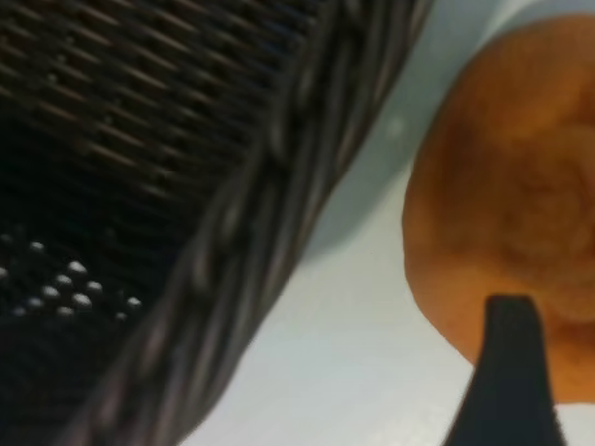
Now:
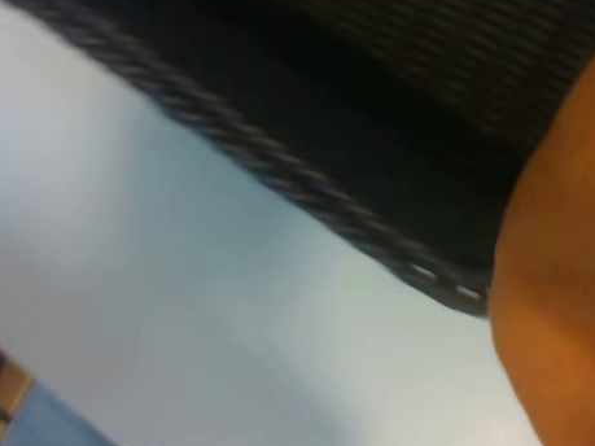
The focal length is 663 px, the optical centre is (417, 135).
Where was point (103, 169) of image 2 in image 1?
out of view
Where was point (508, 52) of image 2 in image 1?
[201, 61]
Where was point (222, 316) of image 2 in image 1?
out of view
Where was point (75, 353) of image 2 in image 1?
out of view
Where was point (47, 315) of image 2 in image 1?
out of view
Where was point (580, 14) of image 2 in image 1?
out of view
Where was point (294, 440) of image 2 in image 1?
out of view
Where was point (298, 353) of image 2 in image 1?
out of view
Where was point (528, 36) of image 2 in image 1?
[230, 34]
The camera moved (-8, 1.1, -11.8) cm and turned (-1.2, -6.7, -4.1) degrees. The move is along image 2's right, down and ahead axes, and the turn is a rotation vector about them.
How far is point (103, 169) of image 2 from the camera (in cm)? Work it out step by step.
Match in image 1: out of view, so can't triangulate
Depth by eye ≈ 37.7 cm
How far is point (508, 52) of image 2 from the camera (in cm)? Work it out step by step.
Match in image 1: (201, 61)
Lens distortion: small
Without the rotation = (201, 61) rotated by (1.2, 6.7, 4.1) degrees = (290, 37)
Parallax in x = 290 − 508 = -218 px
Pixels from centre = 290 − 417 = -127 px
Depth = (focal length × move right − pixels from centre × move ahead) / parallax = (663 × (-8) − (-127) × (-11.8)) / (-218) = (-5304 − 1498.6) / (-218) = -6802.6 / (-218) = 31.2 cm
